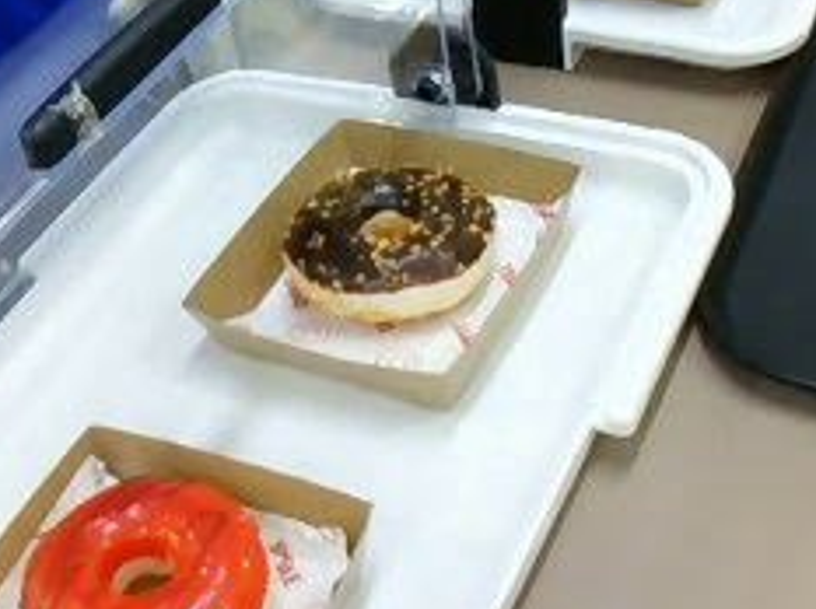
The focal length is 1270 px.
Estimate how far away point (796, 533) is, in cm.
45.5
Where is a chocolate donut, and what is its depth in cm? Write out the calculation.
Position in the image: (390, 243)
Edges: (285, 245), (492, 245)
Span in the image = 492 − 285 = 207 px
Actual span ≈ 9.2 cm
Distance from the camera = focal length × actual span / span in the image = 1270 × 9.2 / 207 = 56.4 cm
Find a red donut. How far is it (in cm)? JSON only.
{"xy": [148, 586], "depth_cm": 44.3}
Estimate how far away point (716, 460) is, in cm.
48.5
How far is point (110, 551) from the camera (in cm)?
44.4
